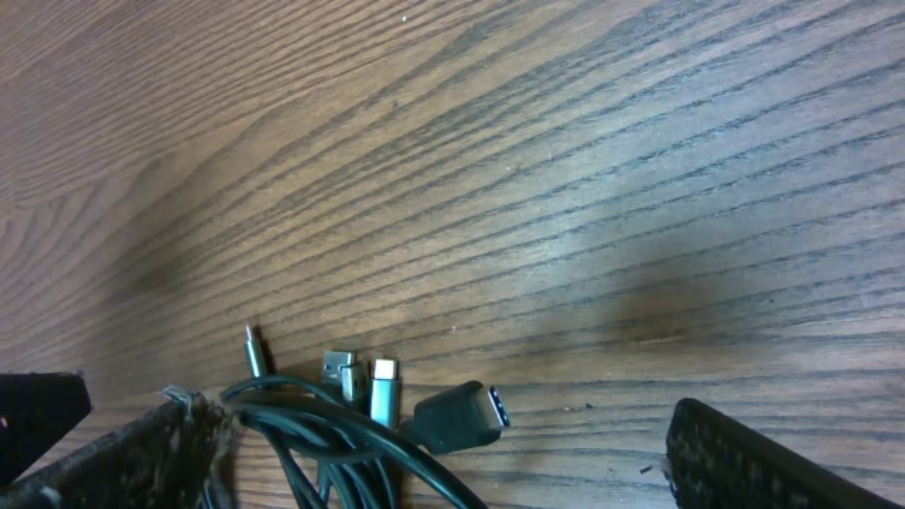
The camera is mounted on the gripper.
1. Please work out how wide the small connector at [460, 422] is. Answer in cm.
1.2 cm
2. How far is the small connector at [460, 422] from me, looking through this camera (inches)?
3.7 in
